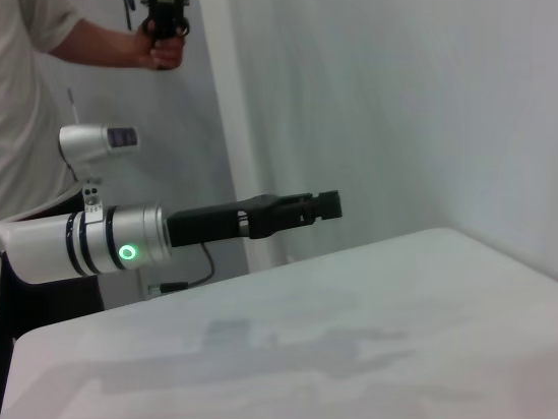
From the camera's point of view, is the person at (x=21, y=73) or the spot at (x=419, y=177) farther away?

person at (x=21, y=73)

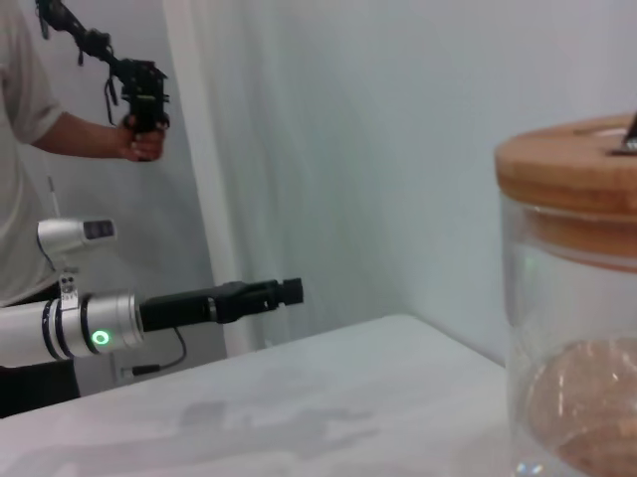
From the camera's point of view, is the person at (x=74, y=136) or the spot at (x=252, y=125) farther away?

spot at (x=252, y=125)

